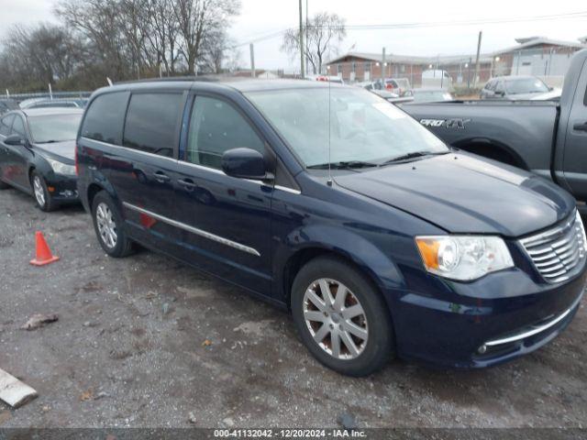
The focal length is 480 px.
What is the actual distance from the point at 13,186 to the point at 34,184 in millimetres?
1434

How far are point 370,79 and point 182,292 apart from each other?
40.2 meters

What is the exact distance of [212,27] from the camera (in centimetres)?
4391

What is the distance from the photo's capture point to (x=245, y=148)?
330 centimetres

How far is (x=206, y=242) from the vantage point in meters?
3.77

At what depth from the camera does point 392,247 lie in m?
2.58

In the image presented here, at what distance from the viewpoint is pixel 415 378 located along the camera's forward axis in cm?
302

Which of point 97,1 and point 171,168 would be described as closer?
point 171,168

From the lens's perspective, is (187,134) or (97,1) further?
(97,1)

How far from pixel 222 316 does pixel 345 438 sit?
163cm

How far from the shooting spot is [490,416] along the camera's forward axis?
2.66m

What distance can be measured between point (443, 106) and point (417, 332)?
166 inches

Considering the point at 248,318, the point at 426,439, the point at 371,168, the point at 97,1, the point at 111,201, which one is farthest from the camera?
the point at 97,1

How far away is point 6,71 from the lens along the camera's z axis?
2029 inches

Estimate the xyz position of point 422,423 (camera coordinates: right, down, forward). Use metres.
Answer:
(0.71, 1.11, 2.62)

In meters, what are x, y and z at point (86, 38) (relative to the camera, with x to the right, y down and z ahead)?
(-18.71, -16.38, 43.31)

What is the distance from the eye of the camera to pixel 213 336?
3580mm

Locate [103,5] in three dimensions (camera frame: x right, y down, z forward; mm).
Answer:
(-16071, -18084, 40438)

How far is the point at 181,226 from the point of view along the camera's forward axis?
399 cm

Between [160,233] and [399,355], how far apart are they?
249 centimetres

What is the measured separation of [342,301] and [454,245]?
2.50ft

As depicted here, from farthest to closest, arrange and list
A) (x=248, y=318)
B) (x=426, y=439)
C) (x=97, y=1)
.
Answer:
(x=97, y=1)
(x=248, y=318)
(x=426, y=439)

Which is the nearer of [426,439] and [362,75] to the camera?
[426,439]
